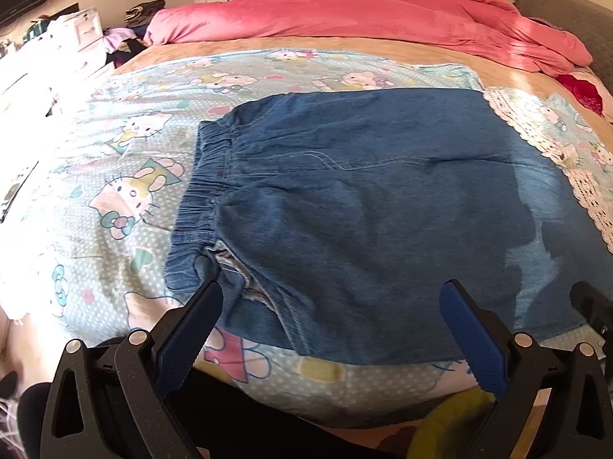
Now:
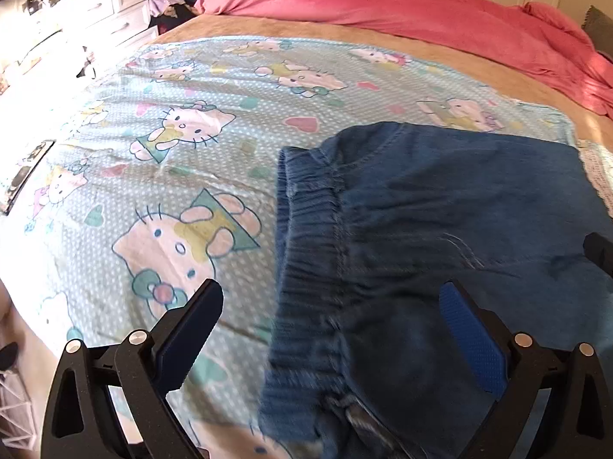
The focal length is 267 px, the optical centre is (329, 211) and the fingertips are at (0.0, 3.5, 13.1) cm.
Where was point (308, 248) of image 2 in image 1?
[206, 169]
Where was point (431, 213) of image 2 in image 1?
[296, 140]
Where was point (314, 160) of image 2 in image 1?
[218, 125]
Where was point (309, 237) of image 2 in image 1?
[209, 164]
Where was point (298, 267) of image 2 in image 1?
[197, 179]
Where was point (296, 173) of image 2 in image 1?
[206, 135]
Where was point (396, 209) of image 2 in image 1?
[269, 140]
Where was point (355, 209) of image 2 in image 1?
[241, 145]
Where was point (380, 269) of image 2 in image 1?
[252, 173]
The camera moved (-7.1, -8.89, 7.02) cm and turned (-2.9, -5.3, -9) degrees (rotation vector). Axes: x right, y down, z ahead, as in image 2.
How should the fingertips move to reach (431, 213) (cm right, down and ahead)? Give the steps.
Same point in image 1: (296, 140)
Lens distortion: small
Without the rotation = (296, 140) rotated by (2.9, 5.3, 9) degrees = (333, 123)
Disparity in x = 333 − 431 = -98 px
Pixels from centre = 333 − 329 = 4 px
Depth = (focal length × move right − pixels from centre × move ahead) / disparity = (267 × (-7.1) − 4 × 7.02) / (-98) = (-1895.7 − 28.08) / (-98) = -1923.78 / (-98) = 19.6 cm
Right of the camera ≈ 7.9 cm
Down from the camera ≈ 0.2 cm
Offset = (right, down, depth) − fingertips = (7.9, 0.2, 19.6) − (0.0, 3.5, 13.1) = (7.9, -3.3, 6.5) cm
Would the fingertips close on that exact spot? no
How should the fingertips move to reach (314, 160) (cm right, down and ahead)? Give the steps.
Same point in image 1: (218, 125)
Lens distortion: too large to triangulate
Depth ≈ 21.1 cm
Right of the camera = (x − centre x) × depth / focal length = (314 − 329) × 21.1 / 267 = -1.2 cm
Down from the camera = (y − centre y) × depth / focal length = (160 − 211) × 21.1 / 267 = -4.0 cm
Offset = (right, down, depth) − fingertips = (-1.2, -4.0, 21.1) − (0.0, 3.5, 13.1) = (-1.2, -7.5, 8.0) cm
Would the fingertips close on that exact spot? no
